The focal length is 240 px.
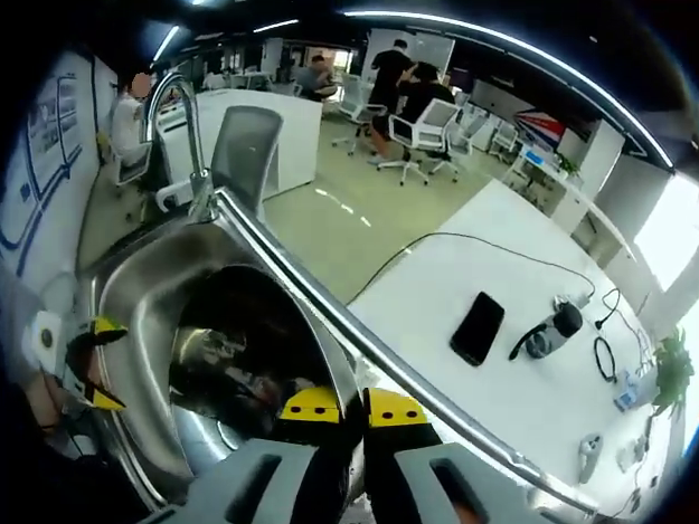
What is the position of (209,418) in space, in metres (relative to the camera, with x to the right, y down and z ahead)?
(-0.124, 0.135, 0.146)

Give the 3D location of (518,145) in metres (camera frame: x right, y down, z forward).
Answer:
(3.606, -2.572, 3.696)

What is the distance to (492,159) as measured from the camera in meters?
4.14

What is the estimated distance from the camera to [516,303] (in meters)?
0.45

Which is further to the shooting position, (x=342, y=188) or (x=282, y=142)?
(x=342, y=188)

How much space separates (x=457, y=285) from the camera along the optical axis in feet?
1.51

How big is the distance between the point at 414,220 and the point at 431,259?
1546 millimetres

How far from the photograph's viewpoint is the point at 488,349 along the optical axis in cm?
35.7

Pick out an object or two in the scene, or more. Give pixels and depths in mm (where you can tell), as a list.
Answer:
- sink (133, 302)
- bowl (252, 362): 166 mm

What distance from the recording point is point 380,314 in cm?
39.0

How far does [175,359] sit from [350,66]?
5.34m

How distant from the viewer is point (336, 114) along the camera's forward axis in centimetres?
403.4

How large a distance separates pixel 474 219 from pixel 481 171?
346.9 cm

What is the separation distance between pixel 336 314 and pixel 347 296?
3.455 feet

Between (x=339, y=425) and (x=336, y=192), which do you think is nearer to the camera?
(x=339, y=425)

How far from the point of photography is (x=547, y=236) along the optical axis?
2.416 feet

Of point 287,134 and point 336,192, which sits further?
point 336,192

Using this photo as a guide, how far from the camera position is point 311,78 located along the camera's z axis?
300.6cm
